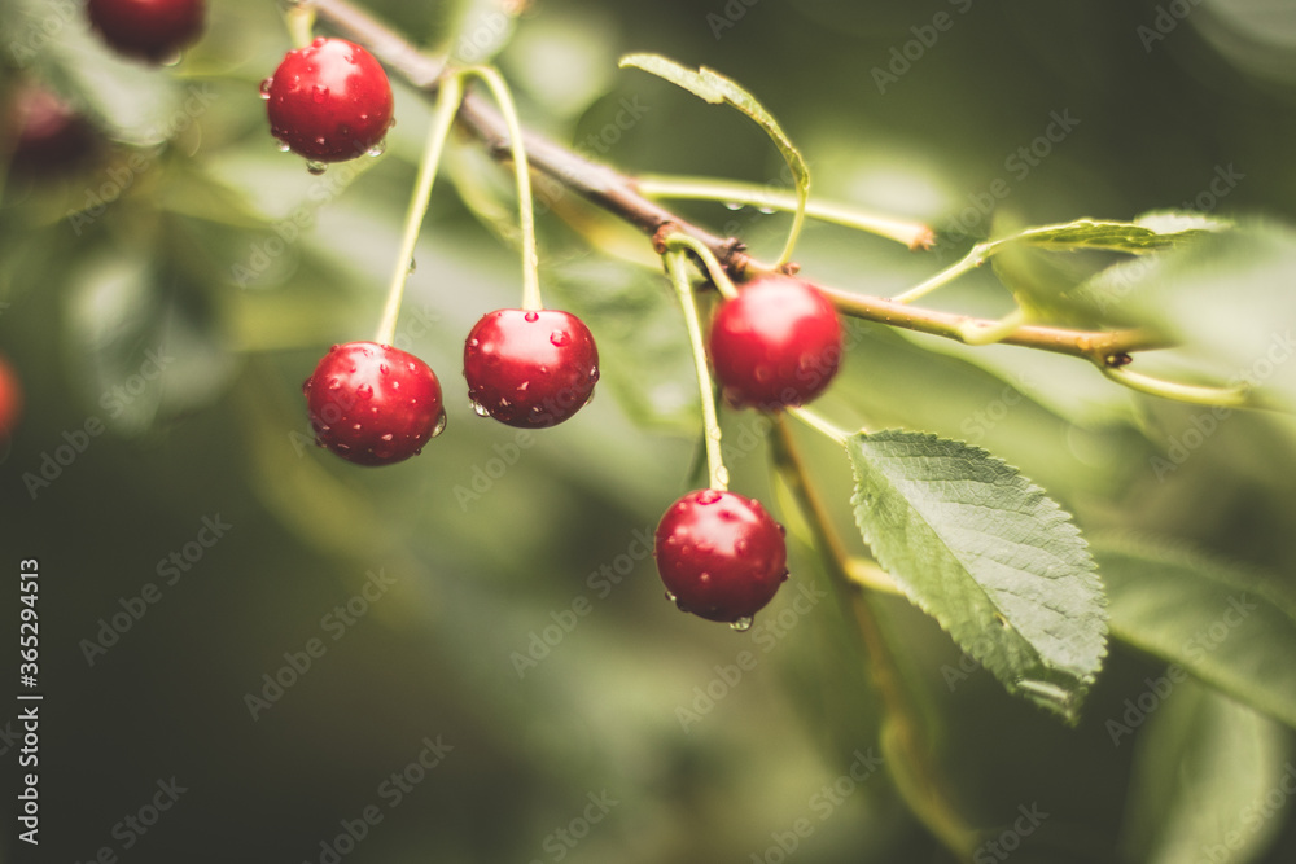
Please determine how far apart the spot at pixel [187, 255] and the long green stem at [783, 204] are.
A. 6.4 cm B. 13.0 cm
B
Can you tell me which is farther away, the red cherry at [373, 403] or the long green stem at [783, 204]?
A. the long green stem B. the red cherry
A
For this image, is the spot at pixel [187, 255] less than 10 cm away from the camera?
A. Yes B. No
B
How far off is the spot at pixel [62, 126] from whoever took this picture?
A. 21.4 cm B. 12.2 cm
A
